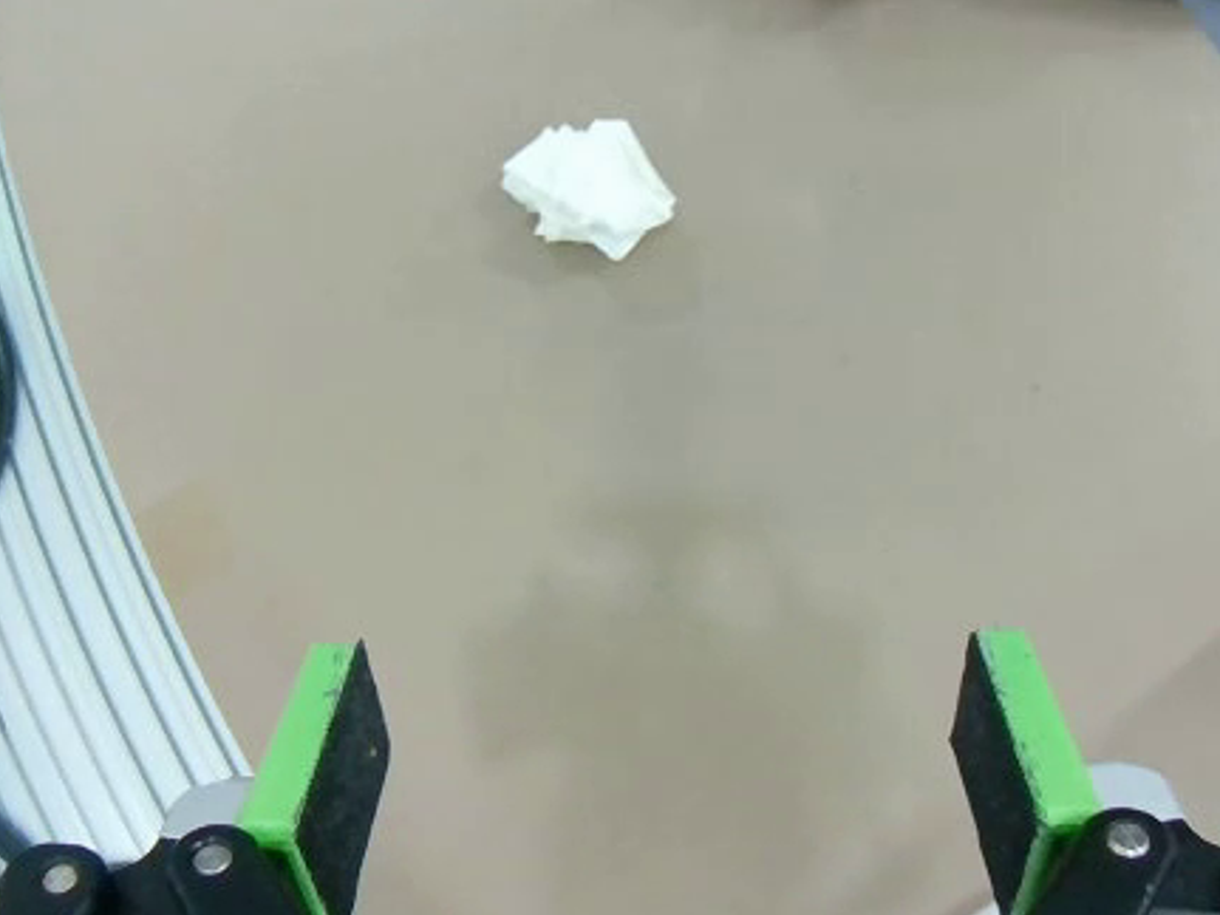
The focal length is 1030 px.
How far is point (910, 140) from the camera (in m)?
0.469
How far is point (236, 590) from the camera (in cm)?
41.9
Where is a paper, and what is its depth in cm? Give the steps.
Location: (593, 191)
Endpoints: (546, 129), (633, 248)
Size in pixels = √((633 − 546)² + (248 − 129)²) = 147 px
True size ≈ 6.5 cm
Depth = focal length × true size ÷ size in pixels = 1030 × 6.5 ÷ 147 = 45.5 cm
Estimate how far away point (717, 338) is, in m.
0.447
